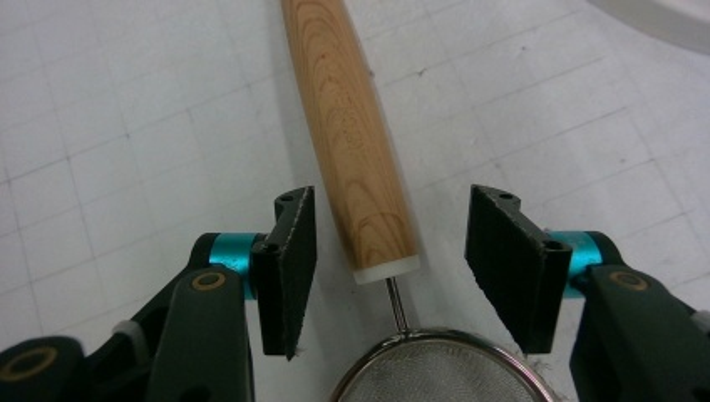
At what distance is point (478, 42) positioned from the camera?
128mm

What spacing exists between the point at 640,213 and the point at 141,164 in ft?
0.556

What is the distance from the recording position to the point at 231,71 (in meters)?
0.133

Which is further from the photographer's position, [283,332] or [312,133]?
[312,133]

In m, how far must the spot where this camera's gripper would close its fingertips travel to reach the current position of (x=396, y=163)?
0.023

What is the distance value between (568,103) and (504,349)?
0.275ft

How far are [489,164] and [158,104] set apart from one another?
120 millimetres

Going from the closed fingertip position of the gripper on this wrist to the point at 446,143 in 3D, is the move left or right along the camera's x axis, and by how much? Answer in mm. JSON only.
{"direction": "right", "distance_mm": 22}

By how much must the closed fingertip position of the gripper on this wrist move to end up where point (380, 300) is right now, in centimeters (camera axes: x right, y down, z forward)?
(0.0, 2.6, 0.5)

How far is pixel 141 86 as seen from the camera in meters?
0.134

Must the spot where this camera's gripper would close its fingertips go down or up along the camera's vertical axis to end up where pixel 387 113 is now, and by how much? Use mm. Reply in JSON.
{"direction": "up", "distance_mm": 37}

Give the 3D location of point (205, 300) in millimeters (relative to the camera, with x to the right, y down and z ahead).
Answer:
(-25, 17, 60)

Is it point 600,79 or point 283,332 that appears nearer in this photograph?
point 283,332

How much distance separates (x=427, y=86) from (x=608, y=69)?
0.204 ft

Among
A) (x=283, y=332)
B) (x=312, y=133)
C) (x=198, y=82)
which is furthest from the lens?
(x=198, y=82)

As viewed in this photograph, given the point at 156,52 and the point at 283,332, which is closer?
the point at 283,332

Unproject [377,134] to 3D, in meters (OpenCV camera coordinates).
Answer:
(0.007, -0.020, 0.108)

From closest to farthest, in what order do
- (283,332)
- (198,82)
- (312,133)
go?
(283,332) → (312,133) → (198,82)

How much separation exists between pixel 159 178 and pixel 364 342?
0.090 metres

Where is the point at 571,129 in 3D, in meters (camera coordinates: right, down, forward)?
(0.073, -0.024, 0.122)

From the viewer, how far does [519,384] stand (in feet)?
0.361

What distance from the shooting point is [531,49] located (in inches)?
5.00

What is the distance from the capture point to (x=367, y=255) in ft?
0.328

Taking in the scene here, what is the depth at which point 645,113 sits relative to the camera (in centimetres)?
12.1

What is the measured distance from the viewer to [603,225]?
0.382 feet

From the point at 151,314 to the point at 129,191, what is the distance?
0.256ft

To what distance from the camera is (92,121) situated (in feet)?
0.437
